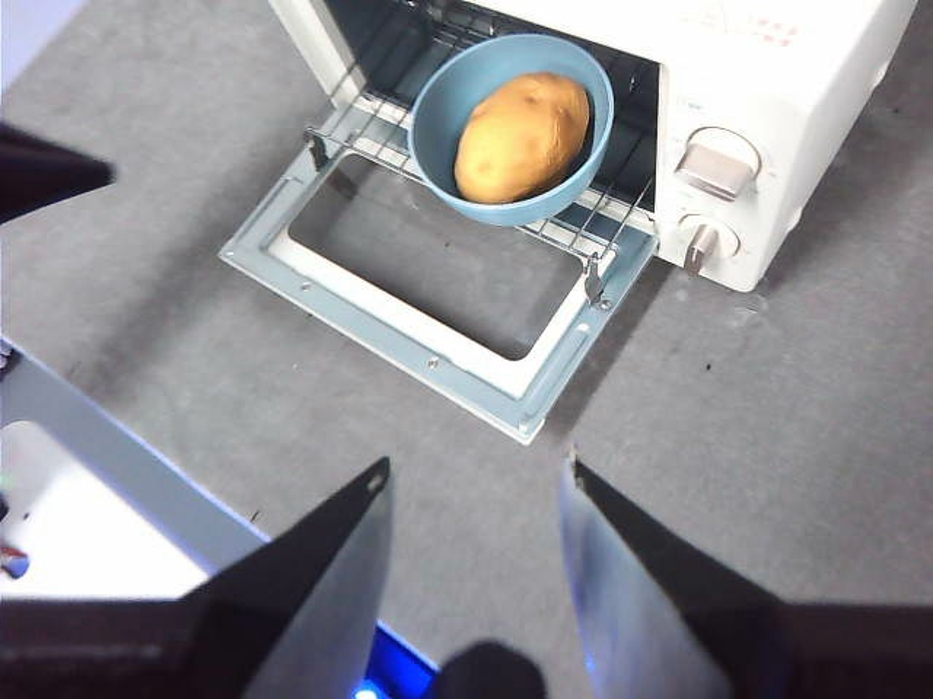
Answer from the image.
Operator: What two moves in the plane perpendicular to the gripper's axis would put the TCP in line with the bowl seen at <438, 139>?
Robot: left by 1.0 in / up by 1.8 in
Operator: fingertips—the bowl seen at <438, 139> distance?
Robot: 12.8 in
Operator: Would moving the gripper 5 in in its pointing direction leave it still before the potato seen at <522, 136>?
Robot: yes
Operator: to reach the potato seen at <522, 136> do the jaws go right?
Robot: yes
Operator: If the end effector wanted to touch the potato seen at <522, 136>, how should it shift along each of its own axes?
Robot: right by 1.0 in / up by 1.9 in / forward by 10.9 in
